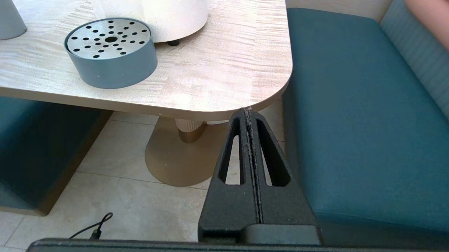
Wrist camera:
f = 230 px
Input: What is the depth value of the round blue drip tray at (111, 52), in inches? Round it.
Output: 12 in
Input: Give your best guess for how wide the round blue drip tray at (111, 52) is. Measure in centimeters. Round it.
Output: 11 cm
